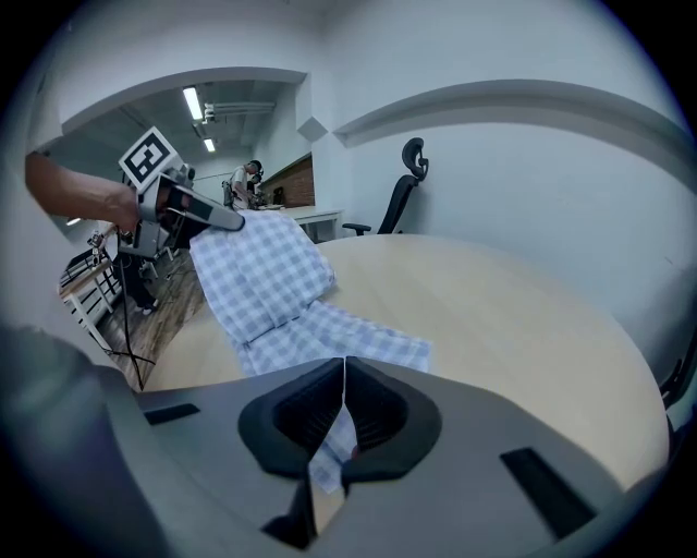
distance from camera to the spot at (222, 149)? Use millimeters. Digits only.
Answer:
3766
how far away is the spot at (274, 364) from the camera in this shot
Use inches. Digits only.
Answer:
6.5
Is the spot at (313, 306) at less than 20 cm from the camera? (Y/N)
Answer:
N
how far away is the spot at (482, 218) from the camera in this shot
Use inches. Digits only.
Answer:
27.5
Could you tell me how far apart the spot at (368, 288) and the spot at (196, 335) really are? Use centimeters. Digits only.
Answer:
30.4
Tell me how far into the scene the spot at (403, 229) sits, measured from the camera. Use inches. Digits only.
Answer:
45.3
